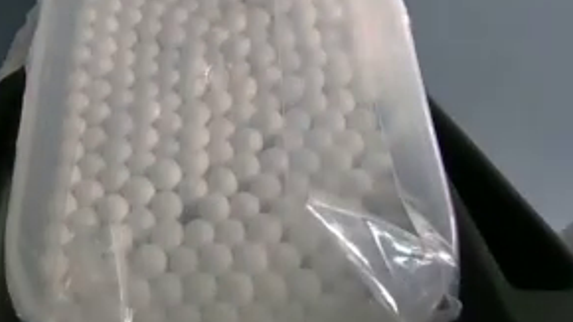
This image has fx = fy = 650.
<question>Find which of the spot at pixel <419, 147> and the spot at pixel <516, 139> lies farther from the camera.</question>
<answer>That would be the spot at pixel <516, 139>.</answer>
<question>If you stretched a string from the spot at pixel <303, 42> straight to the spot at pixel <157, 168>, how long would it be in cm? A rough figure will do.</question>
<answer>Roughly 4 centimeters.</answer>
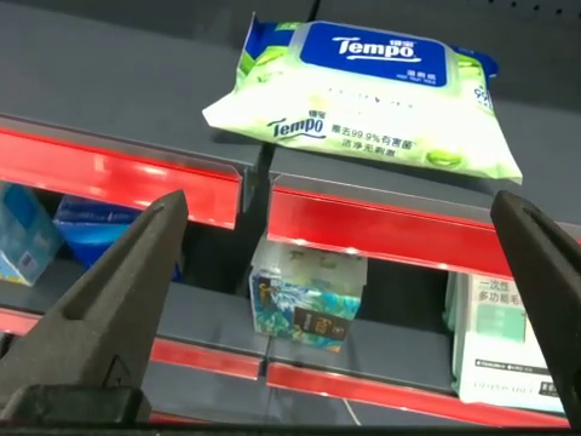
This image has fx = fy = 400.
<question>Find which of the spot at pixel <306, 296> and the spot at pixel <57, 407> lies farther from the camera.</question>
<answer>That would be the spot at pixel <306, 296>.</answer>
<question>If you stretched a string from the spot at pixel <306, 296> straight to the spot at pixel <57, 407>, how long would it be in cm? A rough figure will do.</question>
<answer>Roughly 42 centimeters.</answer>
